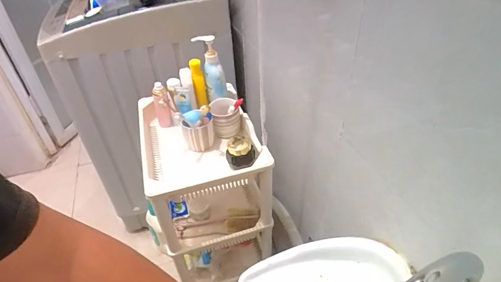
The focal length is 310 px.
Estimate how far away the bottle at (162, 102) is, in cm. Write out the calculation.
Edges: (157, 81), (167, 127)
Real size ≈ 13.4 cm
Size in pixels = √((167 - 157)² + (127 - 81)²) = 47 px
Depth = focal length · real size / size in pixels = 310 · 13.4 / 47 = 88.4 cm
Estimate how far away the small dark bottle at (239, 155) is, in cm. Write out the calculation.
Edges: (241, 136), (241, 169)
Real size ≈ 8.2 cm
Size in pixels = 169 - 136 = 33 px
Depth = focal length · real size / size in pixels = 310 · 8.2 / 33 = 77.0 cm
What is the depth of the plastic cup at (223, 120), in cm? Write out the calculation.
Edges: (225, 97), (225, 139)
Real size ≈ 11.6 cm
Size in pixels = 139 - 97 = 42 px
Depth = focal length · real size / size in pixels = 310 · 11.6 / 42 = 85.6 cm
